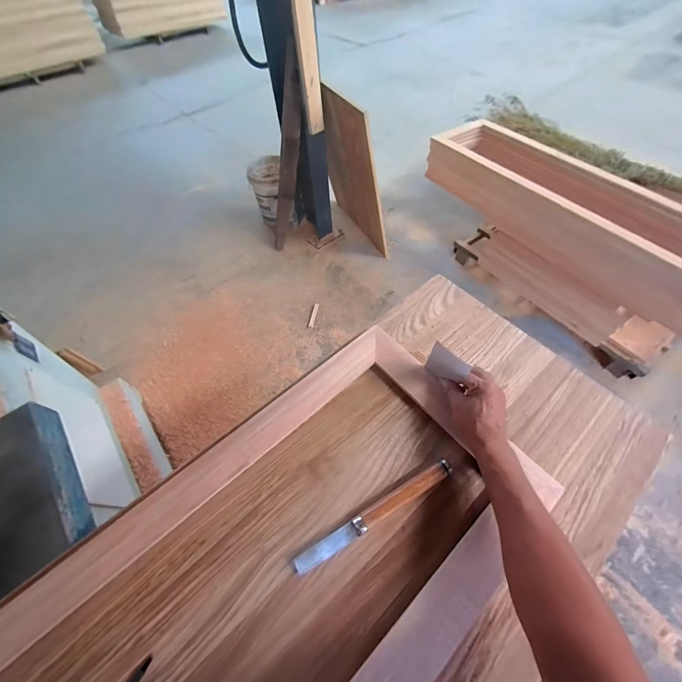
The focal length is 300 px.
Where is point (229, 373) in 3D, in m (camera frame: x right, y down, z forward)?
(-0.574, 0.167, 1.524)

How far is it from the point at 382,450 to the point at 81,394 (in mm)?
1266

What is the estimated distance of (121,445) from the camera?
1.18m

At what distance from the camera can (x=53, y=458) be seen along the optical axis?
521 mm

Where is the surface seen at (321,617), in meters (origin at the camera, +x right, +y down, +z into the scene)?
(-0.024, 0.353, 0.378)

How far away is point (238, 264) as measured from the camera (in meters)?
1.98

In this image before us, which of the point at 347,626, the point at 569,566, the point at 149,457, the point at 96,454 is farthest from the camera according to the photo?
the point at 149,457

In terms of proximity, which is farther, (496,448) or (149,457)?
(149,457)

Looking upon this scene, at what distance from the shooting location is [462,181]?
1.58 meters

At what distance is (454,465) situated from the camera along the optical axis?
471 millimetres

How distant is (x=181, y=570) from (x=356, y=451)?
291 mm

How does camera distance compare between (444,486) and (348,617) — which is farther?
(444,486)

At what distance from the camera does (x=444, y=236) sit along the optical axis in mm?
2094

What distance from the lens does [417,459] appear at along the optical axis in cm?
48.0

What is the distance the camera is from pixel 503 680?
1.151ft

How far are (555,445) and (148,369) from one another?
1730 mm

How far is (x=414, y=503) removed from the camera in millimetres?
439

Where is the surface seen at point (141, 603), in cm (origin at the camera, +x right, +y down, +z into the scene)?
(-26.2, 34.5, 38.9)

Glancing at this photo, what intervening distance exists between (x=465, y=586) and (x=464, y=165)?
5.696 ft

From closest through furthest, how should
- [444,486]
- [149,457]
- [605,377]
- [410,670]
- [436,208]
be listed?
[410,670]
[444,486]
[149,457]
[605,377]
[436,208]

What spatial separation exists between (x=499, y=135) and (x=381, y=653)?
2194 millimetres

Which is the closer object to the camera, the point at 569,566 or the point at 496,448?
the point at 569,566

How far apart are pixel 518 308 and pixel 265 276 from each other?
1.53 m
